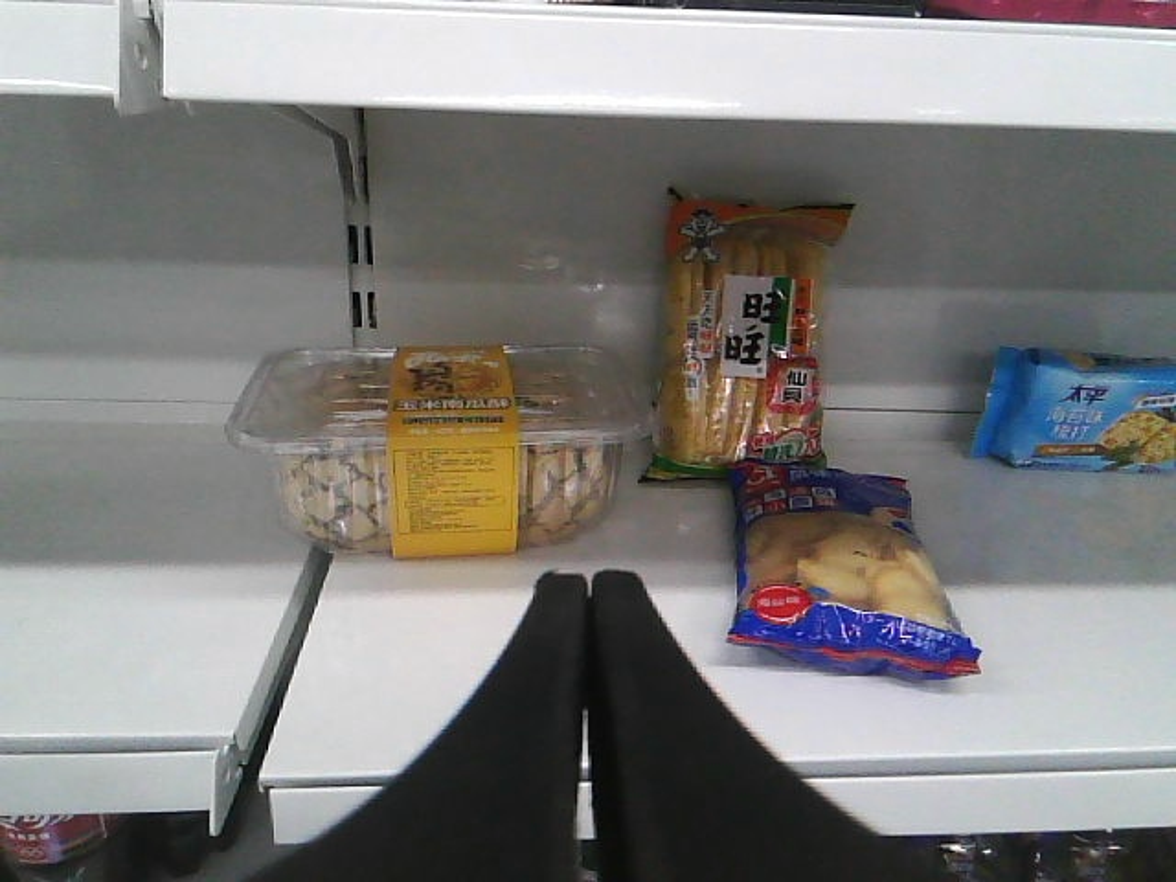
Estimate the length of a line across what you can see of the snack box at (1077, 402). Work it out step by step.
True span ≈ 9.0 cm
Edges: (1073, 470), (1081, 352)
Span in the image = √((1081 − 1073)² + (470 − 352)²) = 118 px
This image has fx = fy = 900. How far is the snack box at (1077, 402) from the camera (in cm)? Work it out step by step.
Distance from the camera = focal length × true span / span in the image = 900 × 9.0 / 118 = 68.6 cm
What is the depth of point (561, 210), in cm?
66.7
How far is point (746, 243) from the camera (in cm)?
63.6
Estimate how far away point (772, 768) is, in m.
0.073
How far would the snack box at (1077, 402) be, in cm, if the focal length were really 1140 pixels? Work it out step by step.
Distance from the camera = focal length × true span / span in the image = 1140 × 9.0 / 118 = 86.9 cm
